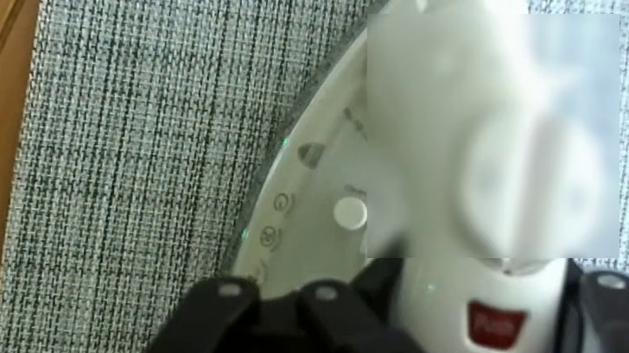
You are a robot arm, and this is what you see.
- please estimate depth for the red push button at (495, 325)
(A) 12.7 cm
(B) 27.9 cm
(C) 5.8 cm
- (A) 12.7 cm
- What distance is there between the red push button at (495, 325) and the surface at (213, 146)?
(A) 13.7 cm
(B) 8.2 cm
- (A) 13.7 cm
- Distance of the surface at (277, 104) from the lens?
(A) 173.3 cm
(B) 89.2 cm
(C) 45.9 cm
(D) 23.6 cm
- (D) 23.6 cm
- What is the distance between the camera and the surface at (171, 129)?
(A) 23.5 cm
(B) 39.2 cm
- (A) 23.5 cm
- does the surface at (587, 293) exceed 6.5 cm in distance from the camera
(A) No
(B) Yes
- (B) Yes
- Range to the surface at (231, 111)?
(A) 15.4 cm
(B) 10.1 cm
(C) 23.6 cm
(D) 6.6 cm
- (C) 23.6 cm
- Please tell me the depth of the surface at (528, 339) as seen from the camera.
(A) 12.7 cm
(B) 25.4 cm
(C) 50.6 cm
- (A) 12.7 cm
